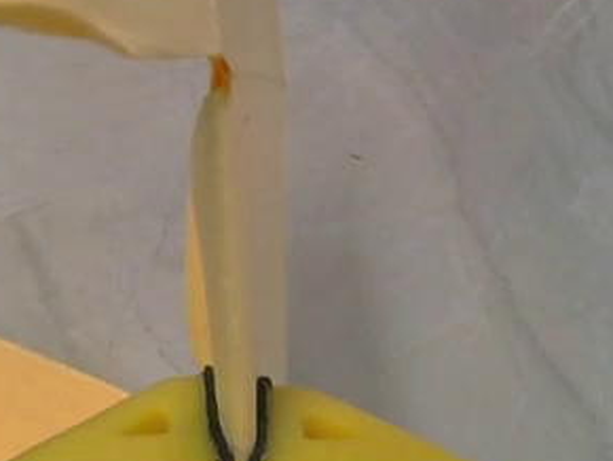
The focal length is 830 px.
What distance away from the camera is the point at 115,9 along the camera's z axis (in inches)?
2.53

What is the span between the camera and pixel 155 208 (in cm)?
30.0

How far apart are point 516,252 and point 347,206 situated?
0.260ft

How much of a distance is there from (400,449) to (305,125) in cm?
28.4

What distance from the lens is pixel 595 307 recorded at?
369 mm

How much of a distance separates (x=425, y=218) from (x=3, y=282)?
17.4 centimetres

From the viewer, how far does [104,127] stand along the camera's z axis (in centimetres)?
30.9

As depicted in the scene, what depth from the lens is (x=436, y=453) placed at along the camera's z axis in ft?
0.25

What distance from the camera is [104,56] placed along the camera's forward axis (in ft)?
1.07

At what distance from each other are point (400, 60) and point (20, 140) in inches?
7.59

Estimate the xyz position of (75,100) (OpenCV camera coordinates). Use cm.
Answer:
(-8.9, -5.0, 31.0)

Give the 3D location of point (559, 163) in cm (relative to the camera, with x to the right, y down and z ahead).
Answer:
(12.1, -3.3, 41.0)

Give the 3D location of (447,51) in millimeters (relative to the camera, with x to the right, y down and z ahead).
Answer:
(71, -91, 422)

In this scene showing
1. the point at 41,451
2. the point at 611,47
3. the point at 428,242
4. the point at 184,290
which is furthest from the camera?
the point at 611,47

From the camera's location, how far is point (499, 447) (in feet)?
1.02

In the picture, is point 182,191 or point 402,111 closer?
point 182,191

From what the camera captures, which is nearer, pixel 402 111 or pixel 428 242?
pixel 428 242

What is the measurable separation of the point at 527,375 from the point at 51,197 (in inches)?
7.50

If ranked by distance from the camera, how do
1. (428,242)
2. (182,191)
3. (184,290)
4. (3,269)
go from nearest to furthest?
1. (3,269)
2. (184,290)
3. (182,191)
4. (428,242)

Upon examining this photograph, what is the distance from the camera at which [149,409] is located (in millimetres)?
85

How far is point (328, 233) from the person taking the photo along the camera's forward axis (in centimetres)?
32.9

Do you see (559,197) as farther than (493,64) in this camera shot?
No

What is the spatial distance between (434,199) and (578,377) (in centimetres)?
8.9
